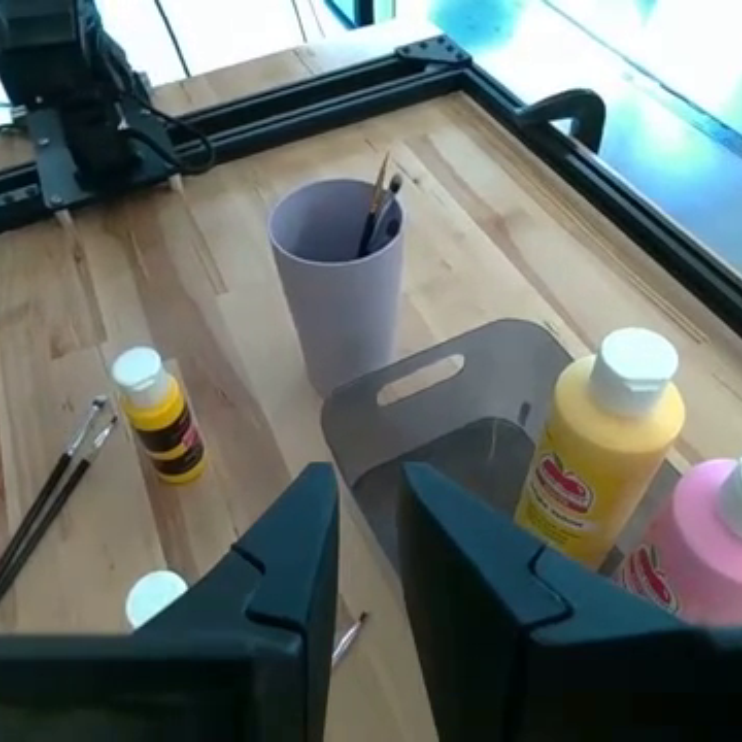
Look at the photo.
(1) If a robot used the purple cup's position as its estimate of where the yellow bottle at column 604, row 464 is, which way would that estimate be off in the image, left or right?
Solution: Left
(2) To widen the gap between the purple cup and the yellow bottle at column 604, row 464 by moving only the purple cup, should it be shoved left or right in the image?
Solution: Left
